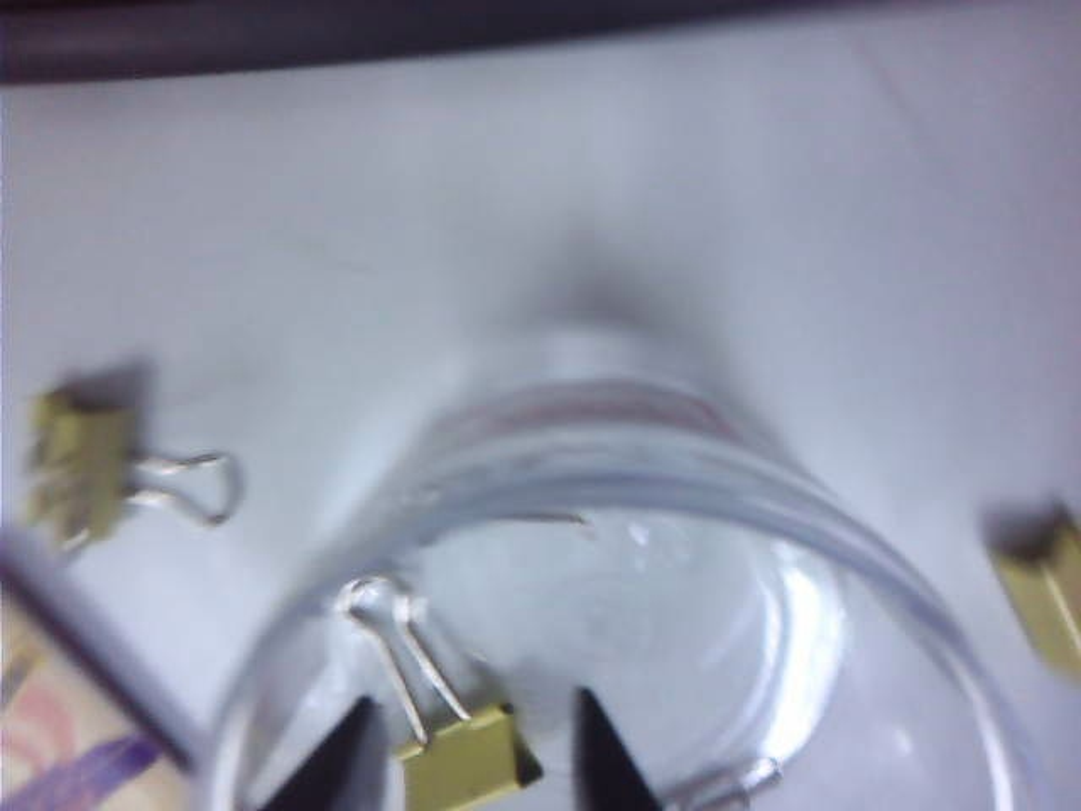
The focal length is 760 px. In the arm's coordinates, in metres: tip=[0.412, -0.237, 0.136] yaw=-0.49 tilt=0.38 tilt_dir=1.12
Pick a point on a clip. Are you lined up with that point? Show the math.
Clip: at (463, 764)
Going straight down, the gripper lands at: (510, 570)
Offset right in the picture ≈ -0.007 m
Offset up in the picture ≈ -0.039 m
Picture right, in the arm's axes = (cos(yaw), sin(yaw)) = (cos(-0.49), sin(-0.49)) = (0.882, -0.471)
Picture up, in the arm's axes = (-sin(yaw), cos(yaw)) = (0.471, 0.882)
Move = offset right × picture right + offset up × picture up = -0.007 × (0.882, -0.471) + (-0.039) × (0.471, 0.882) = (-0.025, -0.031) m
Goal = tip + move = (0.412, -0.237) + (-0.025, -0.031) = (0.387, -0.268) m
Distance to move = √((-0.025)² + (-0.031)²) = 0.040 m
Lined up (within 0.02 m)? 0.040 ≥ 0.02, so no
